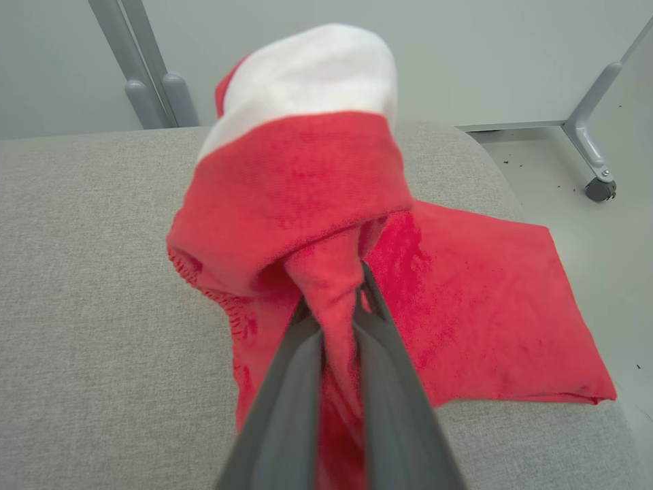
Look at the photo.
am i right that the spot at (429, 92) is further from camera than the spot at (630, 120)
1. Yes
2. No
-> 2
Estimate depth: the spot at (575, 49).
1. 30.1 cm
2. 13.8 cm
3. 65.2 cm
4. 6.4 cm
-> 3
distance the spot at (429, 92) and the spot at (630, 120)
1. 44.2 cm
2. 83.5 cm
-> 2
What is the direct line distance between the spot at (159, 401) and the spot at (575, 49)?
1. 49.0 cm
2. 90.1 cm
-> 2
